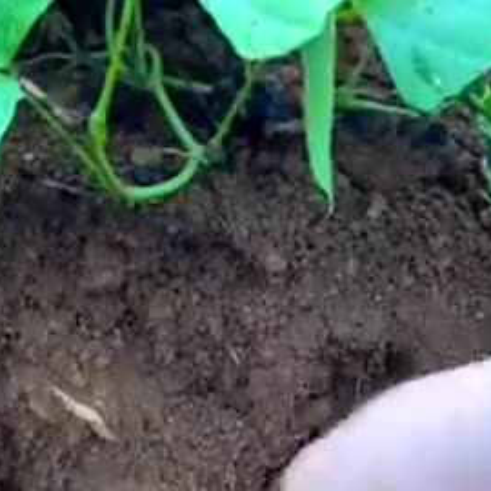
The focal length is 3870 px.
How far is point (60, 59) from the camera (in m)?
1.070
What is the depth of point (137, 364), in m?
1.043
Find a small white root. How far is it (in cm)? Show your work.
Position in the image: (84, 413)
Endpoints: (50, 386), (117, 439)
Size in the image = √((117 - 50)² + (439 - 386)²) = 85 px
True size ≈ 2.3 cm
Depth = focal length × true size / size in the image = 3870 × 2.3 / 85 = 104.7 cm
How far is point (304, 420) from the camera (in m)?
1.046
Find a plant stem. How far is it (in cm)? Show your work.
Position in the image: (59, 130)
Endpoints: (22, 79), (97, 171)
Size in the image = √((97 - 22)² + (171 - 79)²) = 119 px
True size ≈ 3.2 cm
Depth = focal length × true size / size in the image = 3870 × 3.2 / 119 = 104.1 cm
